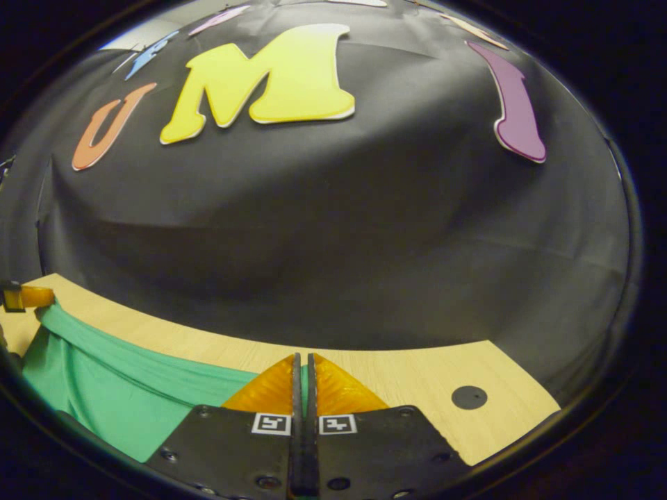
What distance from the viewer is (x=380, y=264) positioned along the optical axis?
0.29m

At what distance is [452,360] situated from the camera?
27.7cm

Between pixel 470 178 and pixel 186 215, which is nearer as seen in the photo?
pixel 470 178

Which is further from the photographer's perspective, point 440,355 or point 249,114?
point 440,355

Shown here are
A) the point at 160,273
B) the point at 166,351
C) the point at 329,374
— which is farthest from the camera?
the point at 160,273

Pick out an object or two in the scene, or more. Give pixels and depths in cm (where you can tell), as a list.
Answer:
- counter [417, 378]: 23.9 cm
- shirt [111, 396]

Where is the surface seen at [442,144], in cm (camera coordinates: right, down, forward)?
(14.8, -15.6, 23.7)

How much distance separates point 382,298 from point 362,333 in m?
0.07

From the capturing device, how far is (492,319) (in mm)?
303

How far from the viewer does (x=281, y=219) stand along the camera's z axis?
0.28 meters

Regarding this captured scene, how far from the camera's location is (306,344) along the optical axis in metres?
0.34

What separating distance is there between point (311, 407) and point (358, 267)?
23.6 cm

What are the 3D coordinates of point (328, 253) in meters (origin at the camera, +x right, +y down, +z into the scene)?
(-0.006, 0.005, 0.292)

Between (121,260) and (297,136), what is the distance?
1.447ft

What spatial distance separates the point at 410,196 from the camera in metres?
0.27

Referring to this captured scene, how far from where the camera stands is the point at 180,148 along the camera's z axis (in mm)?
262

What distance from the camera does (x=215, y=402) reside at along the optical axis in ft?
0.50

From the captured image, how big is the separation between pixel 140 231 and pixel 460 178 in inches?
20.60
